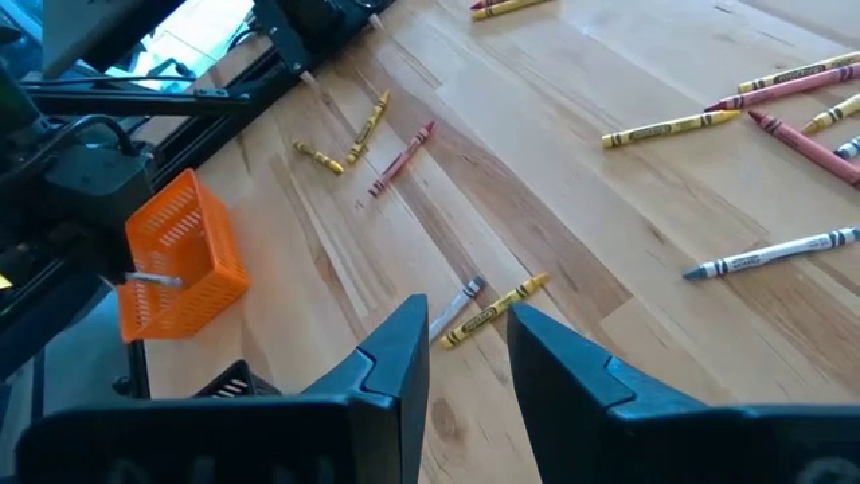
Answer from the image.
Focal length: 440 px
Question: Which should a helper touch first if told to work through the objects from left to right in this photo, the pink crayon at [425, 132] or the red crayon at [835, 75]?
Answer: the pink crayon

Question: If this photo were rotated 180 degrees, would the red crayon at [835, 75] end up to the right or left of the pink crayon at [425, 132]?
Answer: left

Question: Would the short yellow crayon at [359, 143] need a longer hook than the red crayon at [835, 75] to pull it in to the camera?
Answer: yes

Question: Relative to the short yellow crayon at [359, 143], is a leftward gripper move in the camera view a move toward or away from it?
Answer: toward

